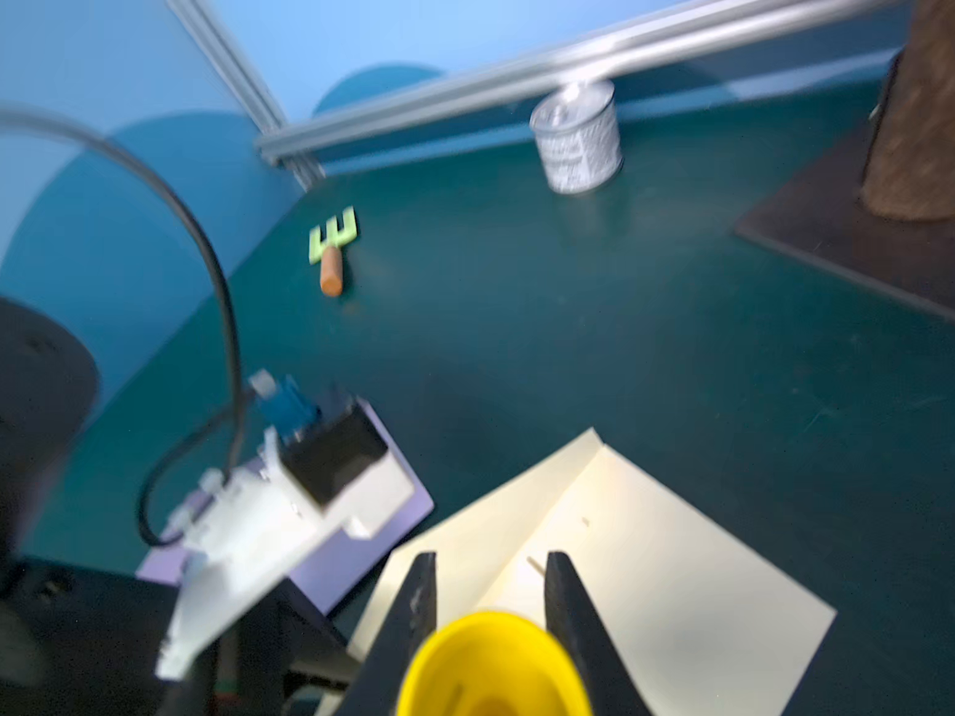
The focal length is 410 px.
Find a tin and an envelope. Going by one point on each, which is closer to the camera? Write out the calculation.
Tin: at (578, 144), depth ≈ 38.8 cm
Envelope: at (653, 576), depth ≈ 19.8 cm
Compare the depths: 19.8 < 38.8
Answer: envelope
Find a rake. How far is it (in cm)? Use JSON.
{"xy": [333, 245], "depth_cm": 55.8}
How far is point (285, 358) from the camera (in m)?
0.44
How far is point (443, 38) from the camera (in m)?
0.51
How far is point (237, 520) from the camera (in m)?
0.15
